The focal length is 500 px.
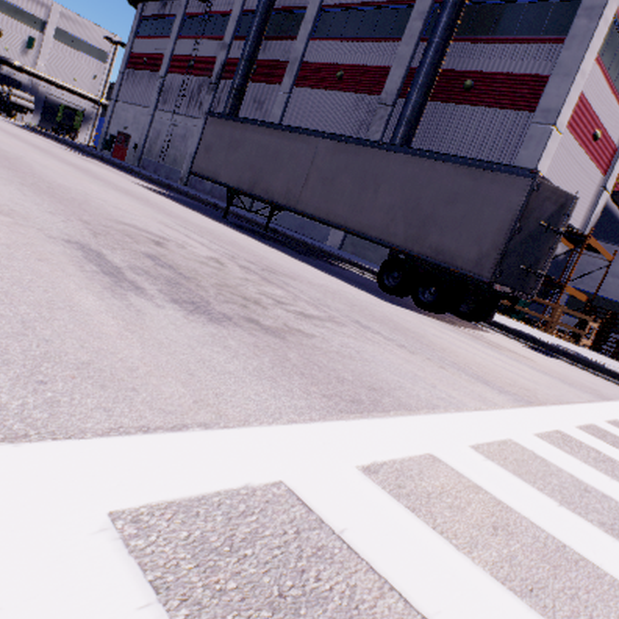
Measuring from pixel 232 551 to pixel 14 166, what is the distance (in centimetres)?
1185

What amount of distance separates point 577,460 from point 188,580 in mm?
4059

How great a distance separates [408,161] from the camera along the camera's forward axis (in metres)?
14.0

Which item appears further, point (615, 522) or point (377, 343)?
point (377, 343)

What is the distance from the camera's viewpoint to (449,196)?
42.5 ft

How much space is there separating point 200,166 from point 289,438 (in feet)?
67.9

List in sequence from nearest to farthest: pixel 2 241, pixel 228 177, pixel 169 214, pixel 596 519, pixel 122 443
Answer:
pixel 122 443, pixel 596 519, pixel 2 241, pixel 169 214, pixel 228 177

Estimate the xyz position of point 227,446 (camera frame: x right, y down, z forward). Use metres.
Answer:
(-0.40, 0.67, 2.45)

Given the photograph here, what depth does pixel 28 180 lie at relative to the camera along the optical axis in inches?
375

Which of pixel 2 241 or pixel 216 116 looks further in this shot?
pixel 216 116

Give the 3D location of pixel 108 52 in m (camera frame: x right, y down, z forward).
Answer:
(-27.29, -34.95, 67.30)

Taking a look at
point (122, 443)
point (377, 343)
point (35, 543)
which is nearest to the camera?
point (35, 543)

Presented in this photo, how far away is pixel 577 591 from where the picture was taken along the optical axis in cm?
233

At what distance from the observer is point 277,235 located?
21431 millimetres

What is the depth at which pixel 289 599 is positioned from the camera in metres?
1.64

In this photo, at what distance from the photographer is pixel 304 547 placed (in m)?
1.91

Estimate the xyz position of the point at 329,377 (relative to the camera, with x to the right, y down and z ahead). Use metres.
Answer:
(0.16, 0.56, 4.17)

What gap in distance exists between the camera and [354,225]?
594 inches

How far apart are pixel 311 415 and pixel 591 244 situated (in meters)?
21.8

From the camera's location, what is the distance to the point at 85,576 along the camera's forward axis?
1.44 metres

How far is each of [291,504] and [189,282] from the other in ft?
13.4

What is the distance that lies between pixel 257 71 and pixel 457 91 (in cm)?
1524

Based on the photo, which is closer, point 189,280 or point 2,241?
point 2,241
